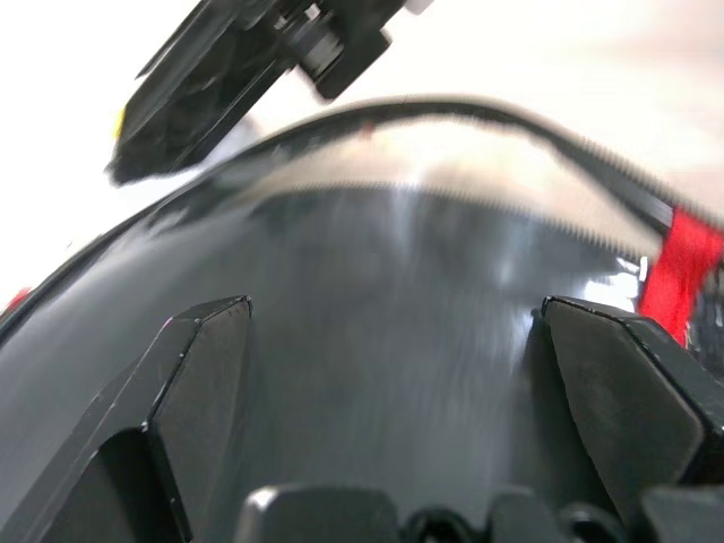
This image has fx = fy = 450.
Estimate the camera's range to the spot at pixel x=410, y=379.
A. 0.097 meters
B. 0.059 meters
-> A. 0.097 meters
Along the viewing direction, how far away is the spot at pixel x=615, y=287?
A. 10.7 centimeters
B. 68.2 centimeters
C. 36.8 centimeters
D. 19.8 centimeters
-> A. 10.7 centimeters
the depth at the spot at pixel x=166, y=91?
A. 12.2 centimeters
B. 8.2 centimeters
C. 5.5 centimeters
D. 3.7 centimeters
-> A. 12.2 centimeters
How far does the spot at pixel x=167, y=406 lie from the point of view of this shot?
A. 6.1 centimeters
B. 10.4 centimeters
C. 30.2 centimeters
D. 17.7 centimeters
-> A. 6.1 centimeters
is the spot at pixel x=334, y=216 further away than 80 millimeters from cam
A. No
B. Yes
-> B. Yes
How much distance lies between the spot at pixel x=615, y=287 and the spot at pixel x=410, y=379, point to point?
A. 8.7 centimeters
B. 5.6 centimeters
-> B. 5.6 centimeters
